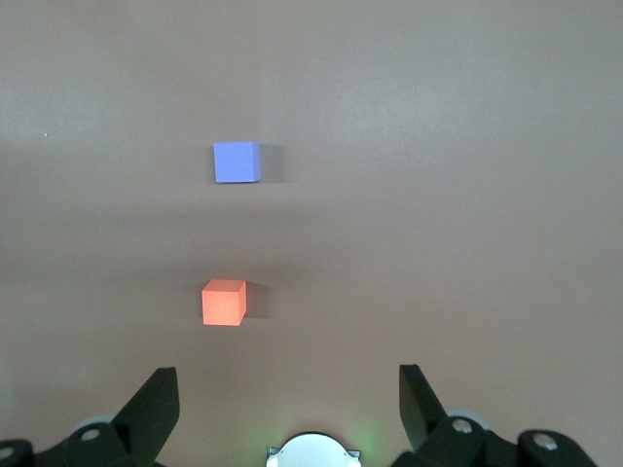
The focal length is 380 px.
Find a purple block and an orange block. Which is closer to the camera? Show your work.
Purple block: pixel (237, 162), depth: about 56.9 cm
Orange block: pixel (224, 302), depth: about 62.7 cm
Comparison: 56.9 < 62.7
Closer: purple block
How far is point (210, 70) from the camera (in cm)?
59.8
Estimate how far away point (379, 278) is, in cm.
66.4
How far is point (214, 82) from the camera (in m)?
0.602
